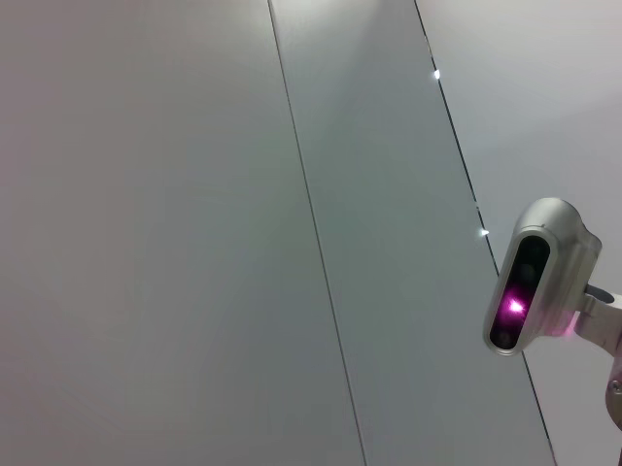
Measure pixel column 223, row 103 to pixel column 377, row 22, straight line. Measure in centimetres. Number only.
41.1
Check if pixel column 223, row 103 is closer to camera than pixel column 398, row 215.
Yes
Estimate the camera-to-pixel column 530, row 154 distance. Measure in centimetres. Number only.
86.2
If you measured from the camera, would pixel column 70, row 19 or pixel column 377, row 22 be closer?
pixel column 70, row 19
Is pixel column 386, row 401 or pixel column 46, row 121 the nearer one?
pixel column 46, row 121
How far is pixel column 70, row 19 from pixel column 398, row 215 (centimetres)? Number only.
44.5
